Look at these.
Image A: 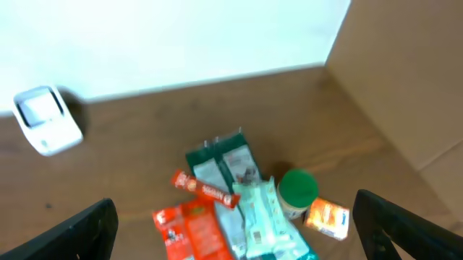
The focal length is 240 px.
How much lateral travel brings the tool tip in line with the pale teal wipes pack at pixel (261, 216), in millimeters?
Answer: 56 right
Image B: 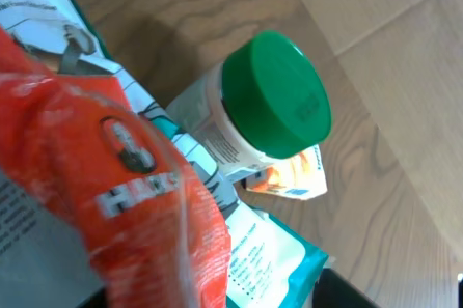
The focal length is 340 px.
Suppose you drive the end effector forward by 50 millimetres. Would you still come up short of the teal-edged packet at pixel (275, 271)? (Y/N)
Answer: Y
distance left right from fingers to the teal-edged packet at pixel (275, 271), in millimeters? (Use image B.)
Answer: 29 right
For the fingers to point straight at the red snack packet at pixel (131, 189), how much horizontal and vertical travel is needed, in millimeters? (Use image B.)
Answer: 21 left / 34 up
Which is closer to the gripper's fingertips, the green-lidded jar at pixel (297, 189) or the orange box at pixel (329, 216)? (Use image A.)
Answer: green-lidded jar
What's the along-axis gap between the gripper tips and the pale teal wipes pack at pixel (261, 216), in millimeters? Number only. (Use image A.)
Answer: 247
